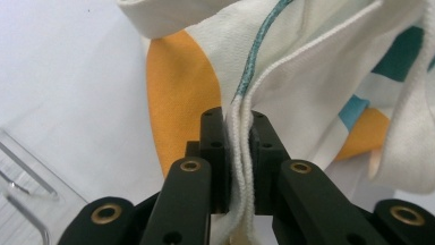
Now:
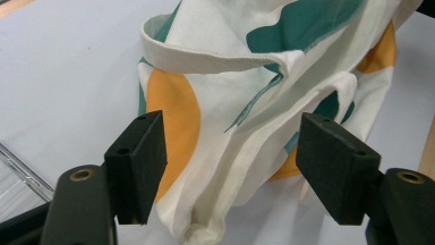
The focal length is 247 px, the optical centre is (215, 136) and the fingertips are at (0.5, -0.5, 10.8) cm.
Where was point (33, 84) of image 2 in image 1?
[30, 59]
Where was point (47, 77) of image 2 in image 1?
[44, 49]
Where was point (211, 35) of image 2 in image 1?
out of view
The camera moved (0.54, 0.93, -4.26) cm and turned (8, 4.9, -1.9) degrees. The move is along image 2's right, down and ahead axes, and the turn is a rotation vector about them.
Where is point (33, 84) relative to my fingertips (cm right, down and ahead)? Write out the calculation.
In image 1: (30, 59)
Lens distortion: small
With the camera's turn undone = (30, 59) rotated by (-8, -4.9, 1.9) degrees = (5, 85)
Shift in x = 5 - 33 = -28 px
Pixels from centre = 5 - 215 = -210 px
Depth = (focal length * move right - pixels from centre * move ahead) / shift = (247 * 0.54 - (-210) * (-4.26)) / (-28) = (133.38 - 894.6) / (-28) = -761.22 / (-28) = 27.2 cm
Right of the camera ~ -20.3 cm
Down from the camera ~ -5.8 cm
Offset = (right, down, depth) - fingertips = (-20.3, -5.8, 27.2) - (0.5, -0.5, 10.8) = (-20.8, -5.3, 16.4) cm
If I closed now, would that point be between the fingertips? no
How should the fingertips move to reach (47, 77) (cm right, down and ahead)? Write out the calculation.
In image 1: (44, 49)
Lens distortion: small
With the camera's turn undone = (44, 49) rotated by (-8, -4.9, 1.9) degrees = (21, 76)
Shift in x = 21 - 47 = -26 px
Pixels from centre = 21 - 215 = -194 px
Depth = (focal length * move right - pixels from centre * move ahead) / shift = (247 * 0.54 - (-194) * (-4.26)) / (-26) = (133.38 - 826.44) / (-26) = -693.06 / (-26) = 26.7 cm
Right of the camera ~ -18.4 cm
Down from the camera ~ -6.4 cm
Offset = (right, down, depth) - fingertips = (-18.4, -6.4, 26.7) - (0.5, -0.5, 10.8) = (-18.9, -5.9, 15.9) cm
If I closed now, would that point be between the fingertips? no
